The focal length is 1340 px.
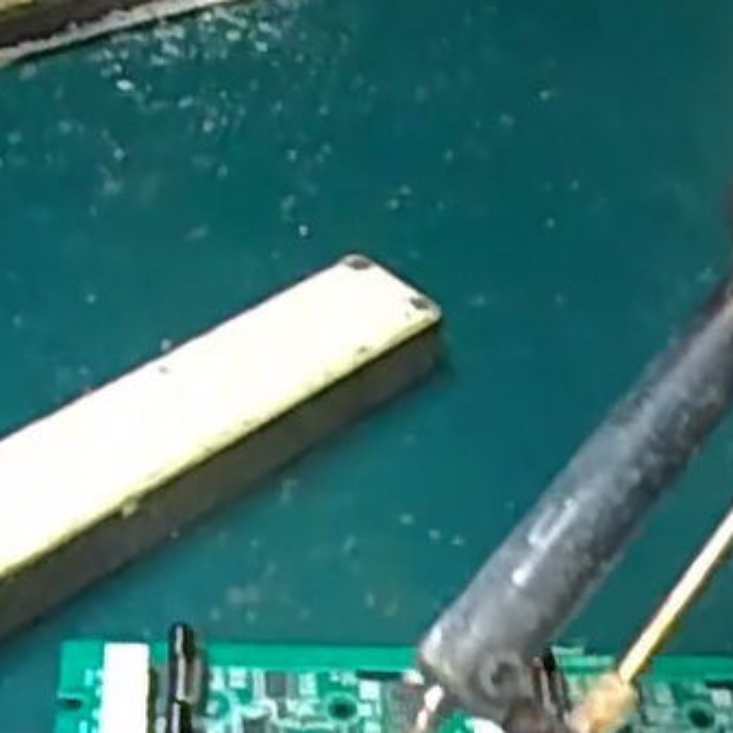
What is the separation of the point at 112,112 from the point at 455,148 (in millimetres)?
97

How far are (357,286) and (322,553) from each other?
0.214 ft

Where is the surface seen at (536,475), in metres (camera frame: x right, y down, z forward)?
(0.036, 0.023, 0.286)

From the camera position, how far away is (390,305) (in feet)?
0.965

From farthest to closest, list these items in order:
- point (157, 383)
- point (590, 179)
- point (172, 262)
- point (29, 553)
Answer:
point (590, 179) → point (172, 262) → point (157, 383) → point (29, 553)

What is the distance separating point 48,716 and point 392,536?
0.078 metres

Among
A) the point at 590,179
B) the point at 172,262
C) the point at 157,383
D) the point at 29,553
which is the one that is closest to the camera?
the point at 29,553

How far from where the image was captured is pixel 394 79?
396 millimetres

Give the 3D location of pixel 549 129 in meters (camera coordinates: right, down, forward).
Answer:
(0.052, -0.068, 0.386)

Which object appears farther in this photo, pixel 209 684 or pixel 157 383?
pixel 157 383

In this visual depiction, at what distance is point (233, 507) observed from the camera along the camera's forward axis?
26.5 centimetres

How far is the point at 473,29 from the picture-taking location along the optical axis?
0.424m

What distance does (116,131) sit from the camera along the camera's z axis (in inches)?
14.36

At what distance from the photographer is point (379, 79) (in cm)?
39.6

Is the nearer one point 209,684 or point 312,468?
point 209,684

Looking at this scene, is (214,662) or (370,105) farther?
(370,105)

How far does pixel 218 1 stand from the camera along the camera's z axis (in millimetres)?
424

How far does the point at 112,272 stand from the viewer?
31.6 centimetres

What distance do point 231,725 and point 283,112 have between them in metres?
0.203

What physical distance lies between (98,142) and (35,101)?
0.085 ft

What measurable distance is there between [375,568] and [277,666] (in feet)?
0.110

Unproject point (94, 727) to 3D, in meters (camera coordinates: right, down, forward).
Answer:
(-0.045, 0.060, 0.222)

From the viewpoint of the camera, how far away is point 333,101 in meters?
0.391
